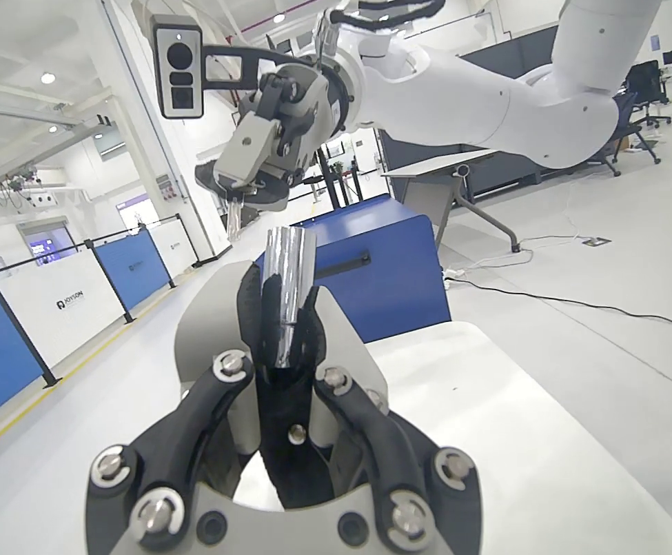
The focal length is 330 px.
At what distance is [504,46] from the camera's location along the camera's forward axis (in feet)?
12.238

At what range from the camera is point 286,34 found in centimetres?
652.0

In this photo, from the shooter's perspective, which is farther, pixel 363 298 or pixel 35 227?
pixel 35 227

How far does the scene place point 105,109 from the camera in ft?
16.063

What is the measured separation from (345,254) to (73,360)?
12.712ft

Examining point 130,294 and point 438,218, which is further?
point 130,294

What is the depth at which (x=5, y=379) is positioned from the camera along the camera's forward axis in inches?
92.21

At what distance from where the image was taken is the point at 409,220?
27.57 inches

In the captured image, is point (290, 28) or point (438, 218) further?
point (290, 28)

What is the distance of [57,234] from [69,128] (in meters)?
1.818

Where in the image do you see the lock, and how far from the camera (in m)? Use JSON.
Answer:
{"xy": [290, 271], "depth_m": 0.123}

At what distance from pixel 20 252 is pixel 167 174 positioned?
2736mm

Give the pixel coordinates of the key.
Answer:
(236, 220)

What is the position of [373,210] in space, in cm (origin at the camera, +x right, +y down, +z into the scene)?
(11.0, -19.8, 101.9)

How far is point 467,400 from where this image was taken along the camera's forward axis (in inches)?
18.94

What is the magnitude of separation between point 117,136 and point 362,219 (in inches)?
254.22

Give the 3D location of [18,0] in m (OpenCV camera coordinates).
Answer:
(-3.776, -3.409, 3.286)

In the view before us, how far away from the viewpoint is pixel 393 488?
6.3 cm

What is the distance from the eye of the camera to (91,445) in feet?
5.296
